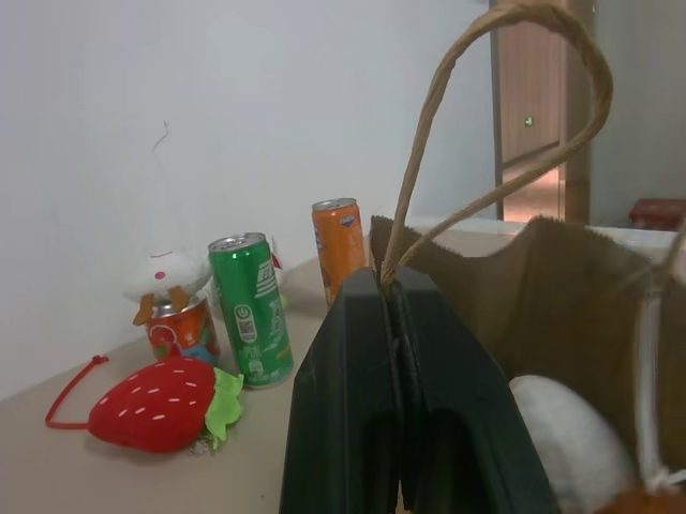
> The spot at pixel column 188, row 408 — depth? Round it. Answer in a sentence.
From where the picture was taken, the spot at pixel column 188, row 408 is about 13 inches away.
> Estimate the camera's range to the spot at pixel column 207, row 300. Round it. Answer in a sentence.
The depth of the spot at pixel column 207, row 300 is 17 inches.
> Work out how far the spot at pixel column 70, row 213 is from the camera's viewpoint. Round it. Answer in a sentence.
From the viewpoint of this photo, the spot at pixel column 70, row 213 is 19 inches away.
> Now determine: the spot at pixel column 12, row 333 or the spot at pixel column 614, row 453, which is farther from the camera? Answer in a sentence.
Of the two, the spot at pixel column 12, row 333 and the spot at pixel column 614, row 453, the farther is the spot at pixel column 12, row 333.
